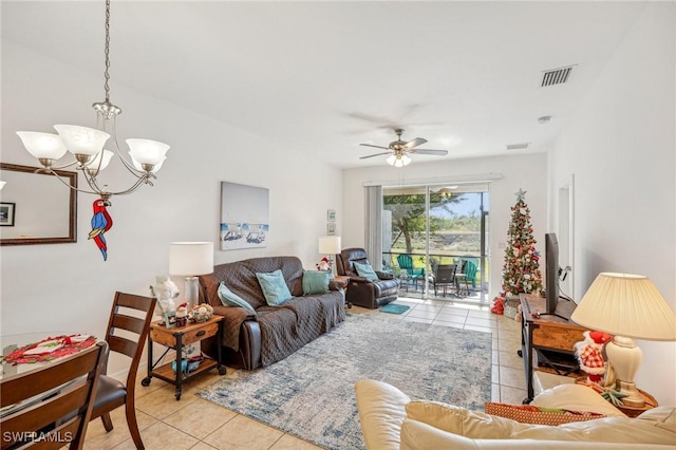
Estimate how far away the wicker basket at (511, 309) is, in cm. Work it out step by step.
Edges: (513, 295), (513, 319)
Real span ≈ 39.7 cm
Apparent span = 319 - 295 = 24 px
Focal length ≈ 300 px
Distance = focal length × real span / apparent span = 300 × 39.7 / 24 = 496.2 cm
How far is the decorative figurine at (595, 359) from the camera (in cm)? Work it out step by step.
Edges: (592, 330), (592, 381)
Real span ≈ 30.9 cm
Apparent span = 381 - 330 = 51 px
Distance = focal length × real span / apparent span = 300 × 30.9 / 51 = 181.8 cm
